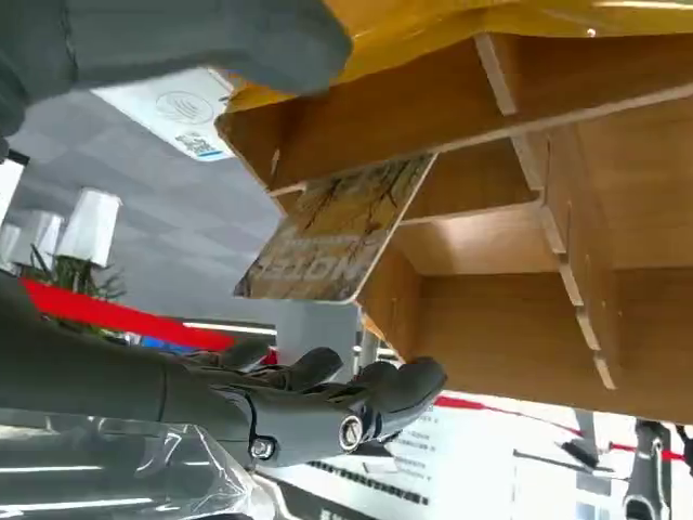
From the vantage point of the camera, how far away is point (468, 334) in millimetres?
248

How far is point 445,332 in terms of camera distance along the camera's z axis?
25.6cm

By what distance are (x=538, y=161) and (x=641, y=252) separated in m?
0.10

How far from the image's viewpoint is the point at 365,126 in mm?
164

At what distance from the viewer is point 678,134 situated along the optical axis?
0.16 m

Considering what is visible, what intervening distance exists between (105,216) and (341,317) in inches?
81.89

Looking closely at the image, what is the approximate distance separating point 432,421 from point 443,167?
5.49 m

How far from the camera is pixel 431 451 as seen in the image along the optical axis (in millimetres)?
5140

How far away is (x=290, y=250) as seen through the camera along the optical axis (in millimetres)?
149

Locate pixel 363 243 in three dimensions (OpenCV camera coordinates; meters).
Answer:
(0.004, -0.005, 0.131)

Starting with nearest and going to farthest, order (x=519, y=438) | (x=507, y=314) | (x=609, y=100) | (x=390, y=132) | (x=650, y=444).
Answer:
1. (x=609, y=100)
2. (x=390, y=132)
3. (x=507, y=314)
4. (x=650, y=444)
5. (x=519, y=438)

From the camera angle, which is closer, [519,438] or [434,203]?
[434,203]

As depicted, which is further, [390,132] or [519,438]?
[519,438]

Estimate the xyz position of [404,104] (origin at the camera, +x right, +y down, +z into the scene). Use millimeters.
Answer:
(19, -51, 157)

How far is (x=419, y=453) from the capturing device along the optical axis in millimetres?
5192

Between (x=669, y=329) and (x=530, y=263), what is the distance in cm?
6.1

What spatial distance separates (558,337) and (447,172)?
0.11 m

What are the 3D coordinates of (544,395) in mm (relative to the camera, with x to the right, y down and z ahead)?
(88, 61, 217)

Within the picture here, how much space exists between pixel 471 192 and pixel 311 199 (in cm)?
5.4

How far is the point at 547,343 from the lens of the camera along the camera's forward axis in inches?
8.81

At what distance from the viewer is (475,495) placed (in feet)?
15.92

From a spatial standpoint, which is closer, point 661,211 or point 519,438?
point 661,211

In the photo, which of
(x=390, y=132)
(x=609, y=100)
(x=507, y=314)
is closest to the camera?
(x=609, y=100)
